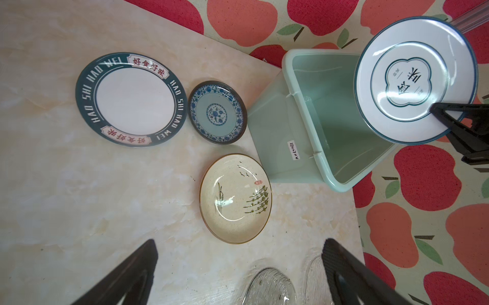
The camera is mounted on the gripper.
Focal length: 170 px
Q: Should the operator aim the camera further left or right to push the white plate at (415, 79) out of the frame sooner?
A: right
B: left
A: B
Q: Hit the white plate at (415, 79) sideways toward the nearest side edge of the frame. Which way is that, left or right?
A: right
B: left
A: A
